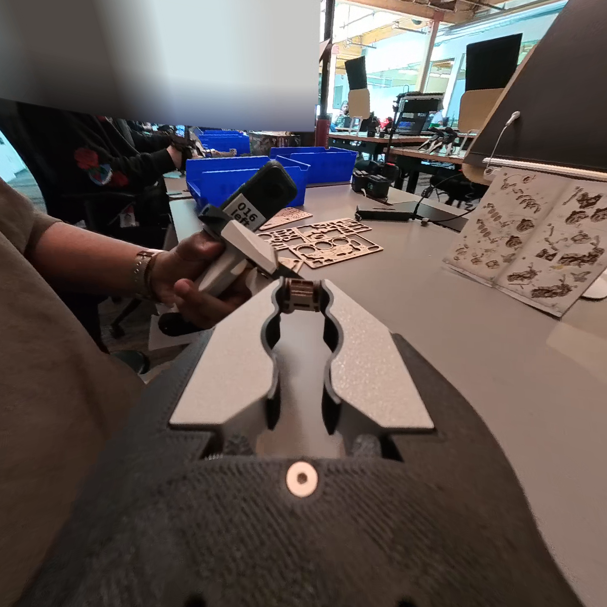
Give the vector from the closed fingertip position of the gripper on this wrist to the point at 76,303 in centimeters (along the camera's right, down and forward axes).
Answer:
(-29.1, 1.5, 17.4)

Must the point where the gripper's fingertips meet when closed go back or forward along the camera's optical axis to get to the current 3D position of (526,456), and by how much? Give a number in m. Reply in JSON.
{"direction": "forward", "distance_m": 0.045}

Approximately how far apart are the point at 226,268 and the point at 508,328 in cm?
34.7

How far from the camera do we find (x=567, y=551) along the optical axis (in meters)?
0.15

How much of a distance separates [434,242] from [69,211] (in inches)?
48.26

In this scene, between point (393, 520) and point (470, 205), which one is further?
point (470, 205)

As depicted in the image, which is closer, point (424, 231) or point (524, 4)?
point (424, 231)

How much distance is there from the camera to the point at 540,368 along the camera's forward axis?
26.9cm

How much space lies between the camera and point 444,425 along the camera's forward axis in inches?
2.50

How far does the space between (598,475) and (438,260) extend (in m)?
0.35

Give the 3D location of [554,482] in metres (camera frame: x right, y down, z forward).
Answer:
(0.181, 0.129, 0.183)

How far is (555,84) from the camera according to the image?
1.246ft

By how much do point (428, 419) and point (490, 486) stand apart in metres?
0.02

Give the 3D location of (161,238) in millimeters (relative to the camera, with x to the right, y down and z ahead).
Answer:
(-569, -260, 1018)

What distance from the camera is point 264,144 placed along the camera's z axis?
3.760 ft

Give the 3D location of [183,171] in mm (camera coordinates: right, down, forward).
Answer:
(-510, -563, 1083)

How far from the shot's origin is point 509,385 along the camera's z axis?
25.1 centimetres

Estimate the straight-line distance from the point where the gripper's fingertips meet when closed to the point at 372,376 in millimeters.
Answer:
87

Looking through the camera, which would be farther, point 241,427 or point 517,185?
point 517,185

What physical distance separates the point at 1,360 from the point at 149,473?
0.576 ft

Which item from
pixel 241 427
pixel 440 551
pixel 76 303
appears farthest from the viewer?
pixel 76 303

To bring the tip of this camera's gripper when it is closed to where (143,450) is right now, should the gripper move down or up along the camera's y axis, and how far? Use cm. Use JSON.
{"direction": "down", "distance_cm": 4.8}

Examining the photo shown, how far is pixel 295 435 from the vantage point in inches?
8.20

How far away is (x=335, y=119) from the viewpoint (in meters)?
4.47

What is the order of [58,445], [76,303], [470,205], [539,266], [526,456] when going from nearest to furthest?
1. [58,445]
2. [526,456]
3. [76,303]
4. [539,266]
5. [470,205]

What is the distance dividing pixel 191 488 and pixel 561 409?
0.32 m

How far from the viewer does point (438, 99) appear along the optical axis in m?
1.88
